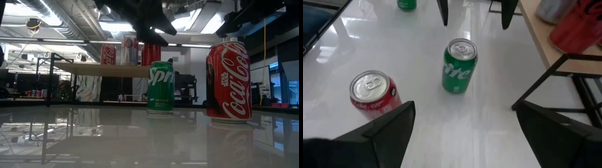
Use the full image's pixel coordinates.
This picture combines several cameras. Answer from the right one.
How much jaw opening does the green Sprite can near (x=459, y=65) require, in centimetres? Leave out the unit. 6
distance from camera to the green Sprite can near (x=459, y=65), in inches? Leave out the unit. 11
